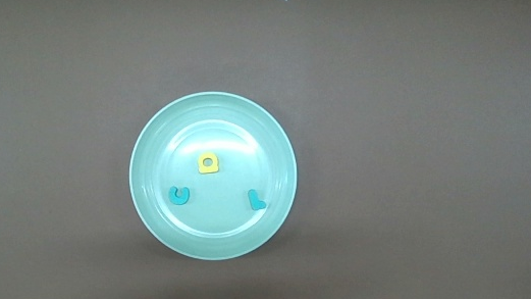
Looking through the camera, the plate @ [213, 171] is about 48.4 centimeters away.
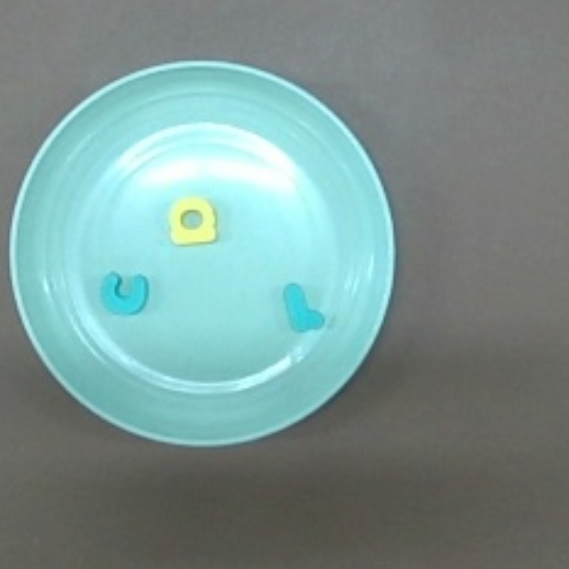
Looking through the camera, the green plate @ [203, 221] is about 50.4 centimeters away.
